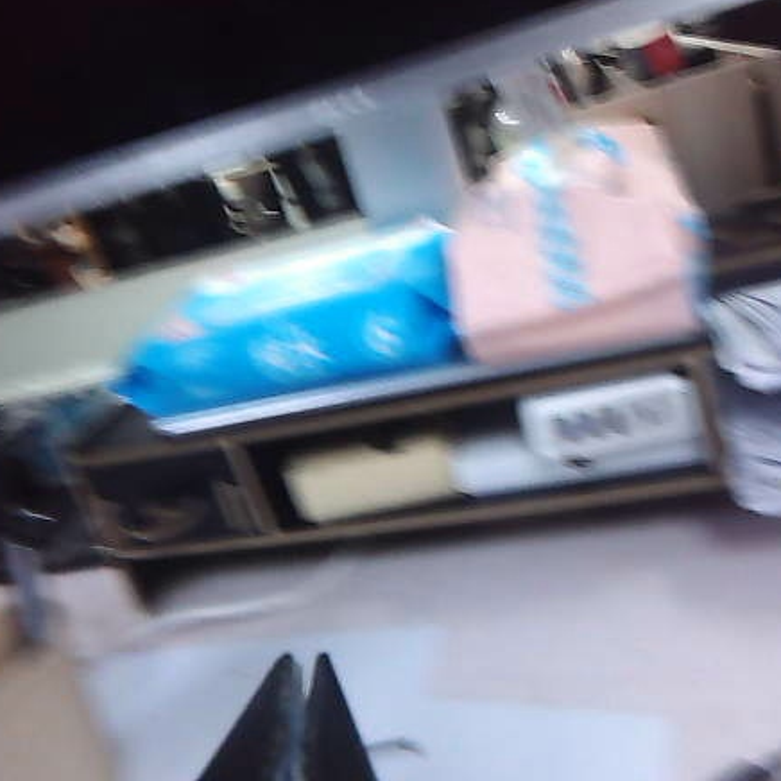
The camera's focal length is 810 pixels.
end effector tip to the blue wet-wipe pack distance:
325 mm
